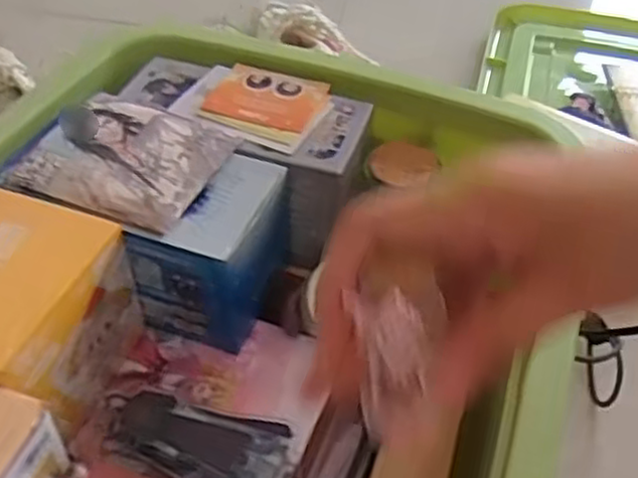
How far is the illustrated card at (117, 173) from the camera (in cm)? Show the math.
Edges: (0, 184), (237, 142)
Real size ≈ 13.7 cm
Apparent size = sqrt((237 - 0)^2 + (184 - 142)^2) = 241 px
Focal length ≈ 730 px
Depth = focal length * real size / apparent size = 730 * 13.7 / 241 = 41.5 cm
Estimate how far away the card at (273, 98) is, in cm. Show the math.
Edges: (212, 88), (320, 113)
Real size ≈ 7.1 cm
Apparent size = sqrt((320 - 212)^2 + (113 - 88)^2) = 111 px
Depth = focal length * real size / apparent size = 730 * 7.1 / 111 = 46.7 cm
